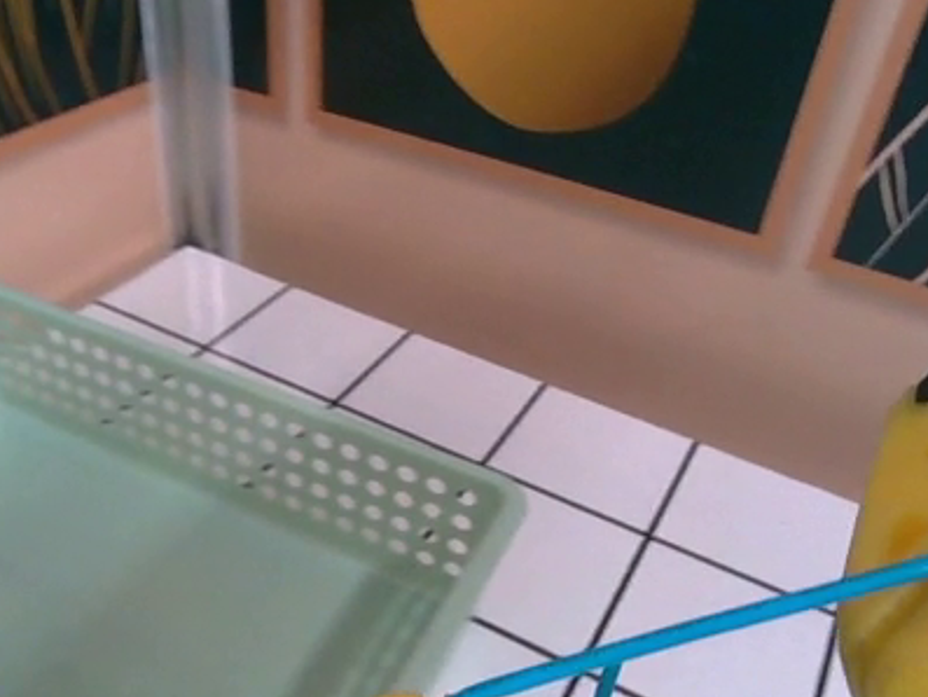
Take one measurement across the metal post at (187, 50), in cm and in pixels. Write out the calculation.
Physical size: about 5.8 cm
Edges: (146, 53), (230, 48)
Size in pixels = sqrt((230 - 146)^2 + (53 - 48)^2) = 84 px
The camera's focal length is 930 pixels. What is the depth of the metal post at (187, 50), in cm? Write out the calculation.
Depth = focal length * physical size / size in pixels = 930 * 5.8 / 84 = 64.2 cm
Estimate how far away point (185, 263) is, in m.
0.681
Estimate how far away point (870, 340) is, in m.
0.534
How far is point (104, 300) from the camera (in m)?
0.635
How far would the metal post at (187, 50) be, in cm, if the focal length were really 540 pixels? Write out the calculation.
Depth = focal length * physical size / size in pixels = 540 * 5.8 / 84 = 37.3 cm
